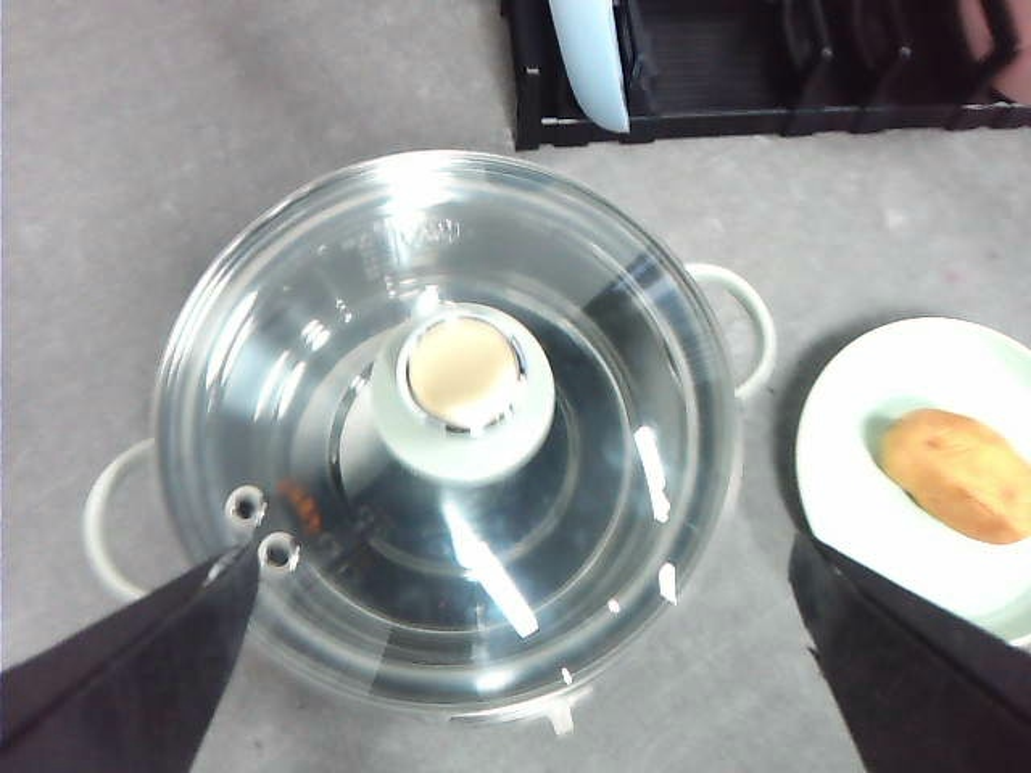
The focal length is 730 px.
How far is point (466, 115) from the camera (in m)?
0.505
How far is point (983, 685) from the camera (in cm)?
7.7
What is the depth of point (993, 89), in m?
0.506
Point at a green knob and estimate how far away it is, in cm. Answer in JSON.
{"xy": [469, 379], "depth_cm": 25.7}
